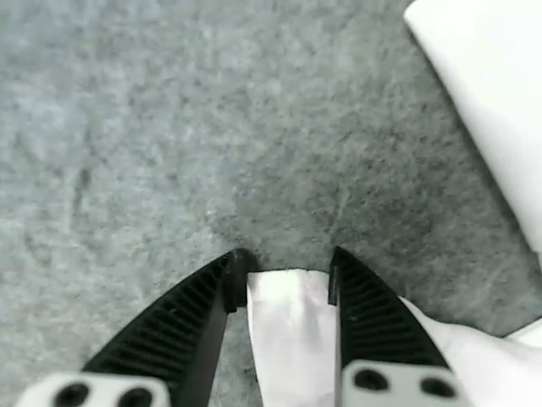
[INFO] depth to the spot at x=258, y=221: 11.7 cm
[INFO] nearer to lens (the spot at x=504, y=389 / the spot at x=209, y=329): The spot at x=209, y=329
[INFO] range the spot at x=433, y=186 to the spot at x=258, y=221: 5.2 cm
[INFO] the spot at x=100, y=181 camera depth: 11.0 cm
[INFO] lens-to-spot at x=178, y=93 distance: 10.0 cm
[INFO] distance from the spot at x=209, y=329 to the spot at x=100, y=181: 5.2 cm
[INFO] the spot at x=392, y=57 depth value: 9.7 cm
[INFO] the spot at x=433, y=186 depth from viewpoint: 11.4 cm
